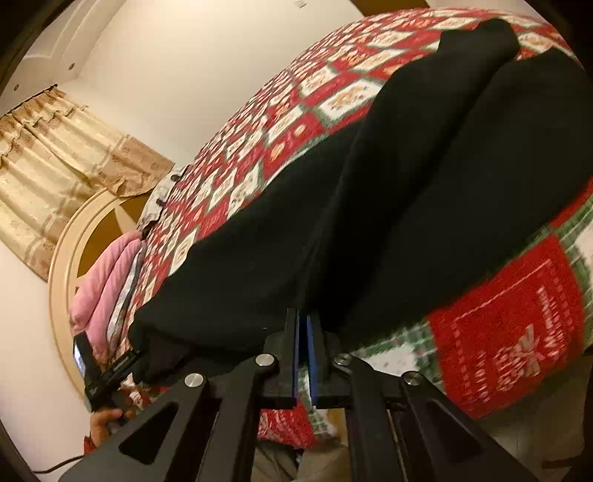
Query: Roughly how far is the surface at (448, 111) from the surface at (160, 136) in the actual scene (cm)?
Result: 259.2 cm
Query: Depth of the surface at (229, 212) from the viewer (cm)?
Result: 30.3 cm
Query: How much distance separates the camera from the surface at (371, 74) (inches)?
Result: 8.5 in
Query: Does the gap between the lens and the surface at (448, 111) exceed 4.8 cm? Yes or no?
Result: yes
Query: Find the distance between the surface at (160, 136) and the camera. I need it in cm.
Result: 183.0 cm
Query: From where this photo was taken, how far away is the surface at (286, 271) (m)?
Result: 0.160 m
